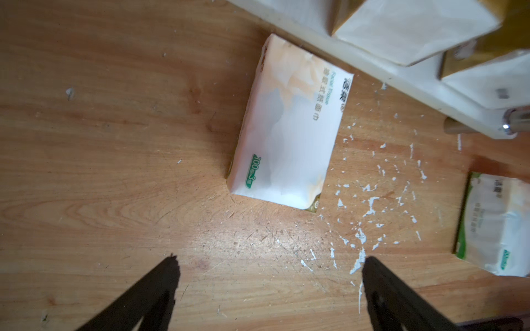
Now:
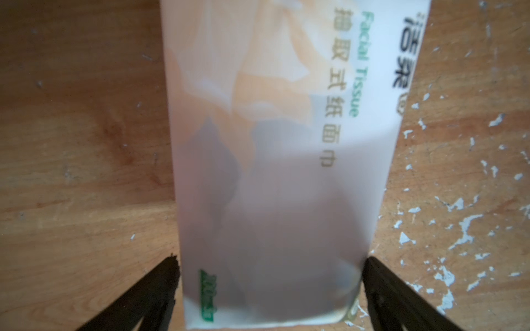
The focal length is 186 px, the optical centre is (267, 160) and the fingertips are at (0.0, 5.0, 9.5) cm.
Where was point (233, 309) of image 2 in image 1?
[262, 181]
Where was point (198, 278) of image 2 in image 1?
[251, 159]
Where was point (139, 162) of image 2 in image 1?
[203, 114]
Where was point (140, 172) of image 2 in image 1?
[201, 120]
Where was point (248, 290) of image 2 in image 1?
[273, 170]
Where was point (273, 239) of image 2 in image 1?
[290, 146]
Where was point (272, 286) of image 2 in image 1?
[284, 171]
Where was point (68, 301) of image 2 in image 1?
[106, 203]
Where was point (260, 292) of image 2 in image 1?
[278, 173]
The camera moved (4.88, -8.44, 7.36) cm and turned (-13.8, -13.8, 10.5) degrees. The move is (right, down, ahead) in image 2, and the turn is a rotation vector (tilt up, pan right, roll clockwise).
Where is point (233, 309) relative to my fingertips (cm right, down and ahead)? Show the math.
Same point in image 1: (262, 181)
Lens distortion: small
Without the rotation = (262, 181) rotated by (13.8, 13.8, -10.5) degrees = (307, 132)
Shift in y = 132 - 309 = -177 px
Pixels from centre = 132 - 160 = -28 px
Depth = (focal length * move down - pixels from centre * move ahead) / shift = (186 * (-8.44) - (-28) * 7.36) / (-177) = (-1569.84 - (-206.08)) / (-177) = -1363.76 / (-177) = 7.7 cm
Right of the camera: about -1.4 cm
Down from the camera: about 5.8 cm
From the fingertips = (right, down, depth) - fingertips = (-1.4, 5.8, 7.7) - (0.0, 5.0, 9.5) = (-1.4, 0.8, -1.8) cm
Between the fingers? yes
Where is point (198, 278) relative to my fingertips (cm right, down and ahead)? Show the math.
Same point in image 1: (251, 159)
Lens distortion: small
Without the rotation = (251, 159) rotated by (13.8, 13.8, -10.5) degrees = (292, 112)
Shift in y = 112 - 278 = -166 px
Pixels from centre = 112 - 160 = -48 px
Depth = (focal length * move down - pixels from centre * move ahead) / shift = (186 * (-8.44) - (-48) * 7.36) / (-166) = (-1569.84 - (-353.28)) / (-166) = -1216.56 / (-166) = 7.3 cm
Right of the camera: about -2.8 cm
Down from the camera: about 4.4 cm
From the fingertips = (right, down, depth) - fingertips = (-2.8, 4.4, 7.3) - (0.0, 5.0, 9.5) = (-2.8, -0.6, -2.2) cm
Between the fingers? maybe
